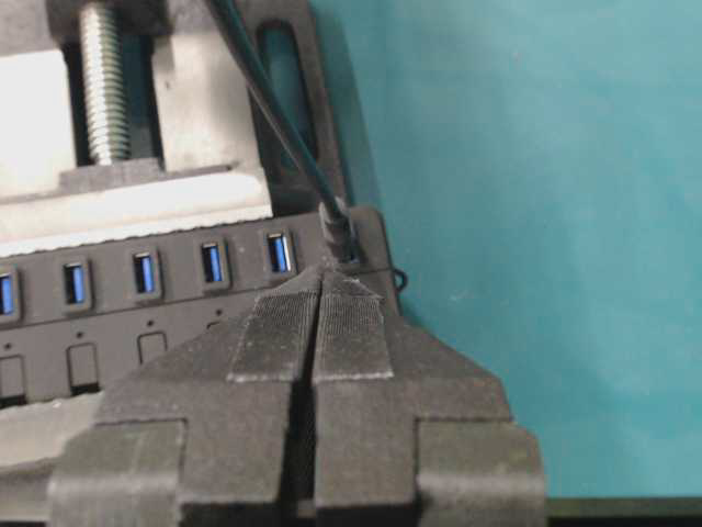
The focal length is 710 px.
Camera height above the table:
271 mm
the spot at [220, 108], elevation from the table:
28 mm
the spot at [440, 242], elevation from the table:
0 mm
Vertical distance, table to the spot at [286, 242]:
56 mm
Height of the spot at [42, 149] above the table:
29 mm
